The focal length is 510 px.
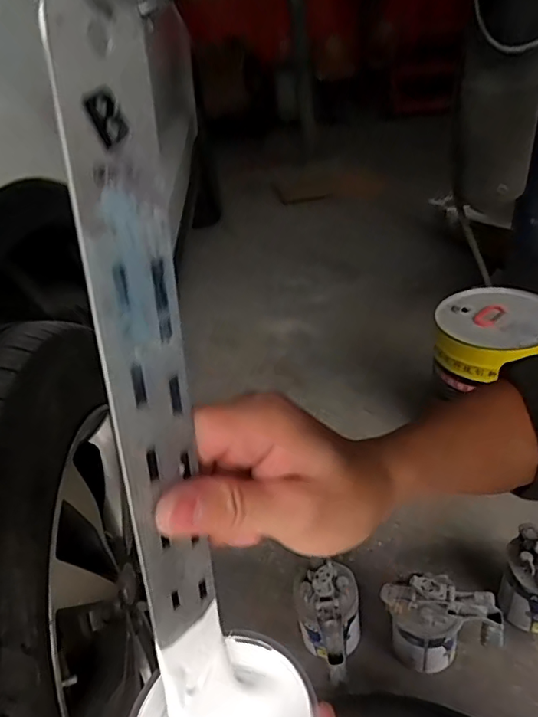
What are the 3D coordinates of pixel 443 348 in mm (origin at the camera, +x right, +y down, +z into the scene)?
(375, -20, 1077)

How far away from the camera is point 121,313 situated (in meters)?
0.16

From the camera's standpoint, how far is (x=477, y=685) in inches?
30.72

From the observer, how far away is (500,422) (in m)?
0.32

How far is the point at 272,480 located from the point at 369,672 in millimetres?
823

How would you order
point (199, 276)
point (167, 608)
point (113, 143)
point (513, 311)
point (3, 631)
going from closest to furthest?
1. point (113, 143)
2. point (167, 608)
3. point (3, 631)
4. point (513, 311)
5. point (199, 276)

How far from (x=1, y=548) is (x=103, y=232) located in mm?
339

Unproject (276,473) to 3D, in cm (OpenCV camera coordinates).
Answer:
(0.3, 4.7, 20.2)

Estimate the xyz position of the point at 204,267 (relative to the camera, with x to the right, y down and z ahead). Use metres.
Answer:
(-0.229, -0.319, 1.847)

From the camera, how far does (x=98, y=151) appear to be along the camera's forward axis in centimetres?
14.9

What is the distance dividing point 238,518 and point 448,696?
0.82 metres

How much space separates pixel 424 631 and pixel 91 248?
808 millimetres

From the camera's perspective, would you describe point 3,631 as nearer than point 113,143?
No

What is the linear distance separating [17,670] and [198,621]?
0.26 metres

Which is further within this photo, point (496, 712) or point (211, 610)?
point (496, 712)

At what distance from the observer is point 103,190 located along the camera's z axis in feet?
0.50

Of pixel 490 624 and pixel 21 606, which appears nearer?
pixel 21 606

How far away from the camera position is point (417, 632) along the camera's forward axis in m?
0.76

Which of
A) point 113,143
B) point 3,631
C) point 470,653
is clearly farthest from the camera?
point 470,653

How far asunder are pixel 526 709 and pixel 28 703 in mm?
758

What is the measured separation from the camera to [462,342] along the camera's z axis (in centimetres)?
103.4

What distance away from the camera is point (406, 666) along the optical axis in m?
0.83

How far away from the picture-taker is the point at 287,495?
197 millimetres
